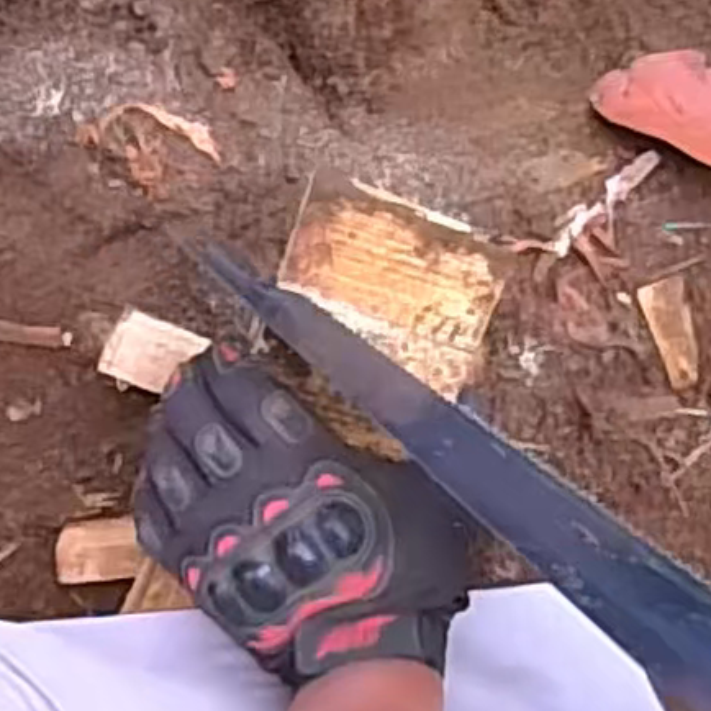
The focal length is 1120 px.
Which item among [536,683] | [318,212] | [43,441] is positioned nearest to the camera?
[318,212]

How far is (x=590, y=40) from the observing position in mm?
606

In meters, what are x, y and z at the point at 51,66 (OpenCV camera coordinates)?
(-0.171, -0.163, 0.622)

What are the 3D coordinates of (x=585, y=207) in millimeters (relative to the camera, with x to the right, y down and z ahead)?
(123, -79, 592)

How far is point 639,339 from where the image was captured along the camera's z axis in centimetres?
58.6

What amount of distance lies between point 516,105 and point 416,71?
5.8cm

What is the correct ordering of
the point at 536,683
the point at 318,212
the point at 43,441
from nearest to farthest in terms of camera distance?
the point at 318,212
the point at 536,683
the point at 43,441

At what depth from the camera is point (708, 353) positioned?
1.940 feet

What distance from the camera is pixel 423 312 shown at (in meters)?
0.47

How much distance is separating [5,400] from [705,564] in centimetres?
38.0

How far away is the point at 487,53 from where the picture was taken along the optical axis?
60.6 centimetres

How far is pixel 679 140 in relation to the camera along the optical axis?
584 mm

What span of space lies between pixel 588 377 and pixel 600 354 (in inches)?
0.53

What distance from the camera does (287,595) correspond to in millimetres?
459

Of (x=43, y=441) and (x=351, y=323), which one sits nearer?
(x=351, y=323)

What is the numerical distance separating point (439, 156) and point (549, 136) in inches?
2.37

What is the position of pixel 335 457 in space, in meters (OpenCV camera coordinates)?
(-0.008, 0.041, 0.456)

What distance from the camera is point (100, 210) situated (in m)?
0.61

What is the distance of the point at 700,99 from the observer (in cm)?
58.7

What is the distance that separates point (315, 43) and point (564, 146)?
5.92 inches

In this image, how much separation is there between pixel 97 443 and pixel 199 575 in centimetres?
15.2

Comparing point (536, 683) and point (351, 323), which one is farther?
point (536, 683)

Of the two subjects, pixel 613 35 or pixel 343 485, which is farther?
pixel 613 35
